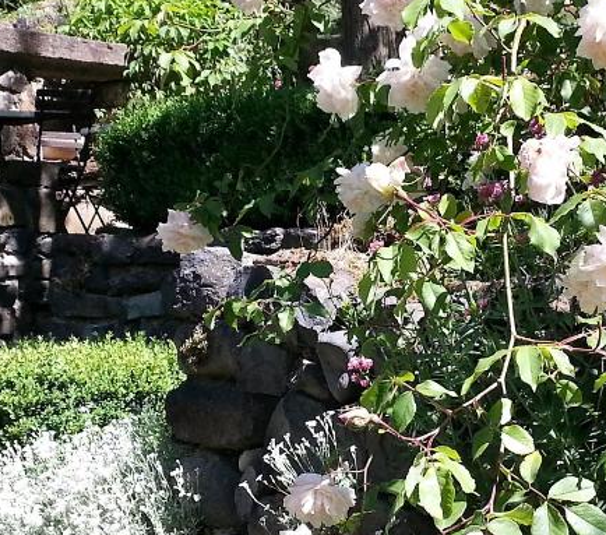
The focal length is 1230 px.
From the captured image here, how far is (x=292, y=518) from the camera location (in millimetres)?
3100

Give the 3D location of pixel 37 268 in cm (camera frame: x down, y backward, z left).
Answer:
(1, -755, 165)

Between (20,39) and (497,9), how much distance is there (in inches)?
224

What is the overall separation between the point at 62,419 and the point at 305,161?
1595 mm

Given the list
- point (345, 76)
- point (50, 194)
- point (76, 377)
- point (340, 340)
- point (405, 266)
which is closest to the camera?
point (405, 266)

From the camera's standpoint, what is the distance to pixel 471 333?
2.87m

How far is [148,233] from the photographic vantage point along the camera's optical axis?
22.1ft

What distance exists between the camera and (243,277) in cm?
378

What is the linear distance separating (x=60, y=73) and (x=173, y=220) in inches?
218

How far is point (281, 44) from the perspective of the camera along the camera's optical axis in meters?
3.10

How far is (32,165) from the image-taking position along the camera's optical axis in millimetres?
7705

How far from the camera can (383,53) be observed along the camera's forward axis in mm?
4955

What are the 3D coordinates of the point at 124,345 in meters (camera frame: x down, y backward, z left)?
(0.35, -5.52, 0.80)

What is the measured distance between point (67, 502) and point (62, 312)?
368 cm

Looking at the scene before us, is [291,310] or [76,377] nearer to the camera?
[291,310]

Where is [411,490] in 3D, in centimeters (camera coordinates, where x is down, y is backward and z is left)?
(34, -190, -17)

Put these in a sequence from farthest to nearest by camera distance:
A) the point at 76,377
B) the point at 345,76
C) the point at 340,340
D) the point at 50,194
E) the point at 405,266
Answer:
the point at 50,194 → the point at 76,377 → the point at 340,340 → the point at 345,76 → the point at 405,266

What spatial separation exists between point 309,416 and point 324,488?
0.93 m

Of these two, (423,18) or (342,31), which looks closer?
(423,18)

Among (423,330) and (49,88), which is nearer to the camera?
(423,330)

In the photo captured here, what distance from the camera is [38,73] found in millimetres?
8166

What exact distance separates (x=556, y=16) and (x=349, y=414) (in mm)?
961

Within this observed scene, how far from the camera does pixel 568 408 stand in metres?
2.64
